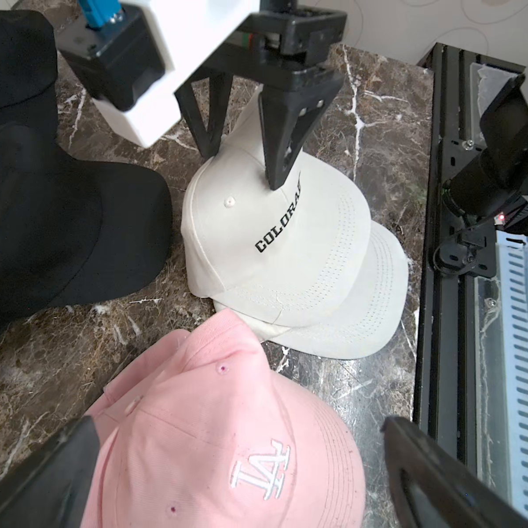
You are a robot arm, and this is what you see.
Tool tip up/down in camera frame to the pink LA cap near (x=225, y=448) - down
the pink LA cap near (x=225, y=448) lateral offset from jaws - left: 0.7 cm
the pink LA cap near (x=225, y=448) along-axis offset from the gripper tips - 4.6 cm
